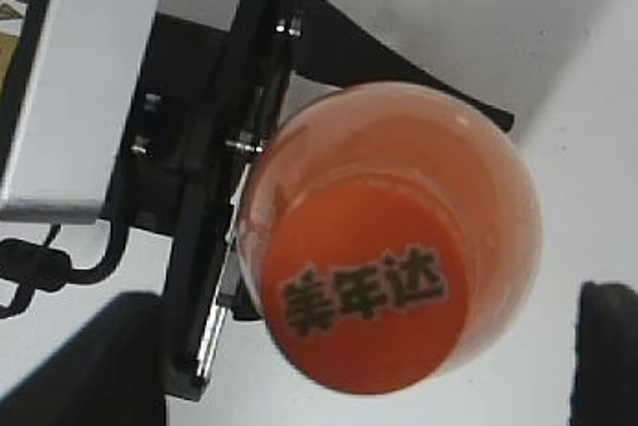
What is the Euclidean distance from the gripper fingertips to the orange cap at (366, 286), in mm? 13 mm
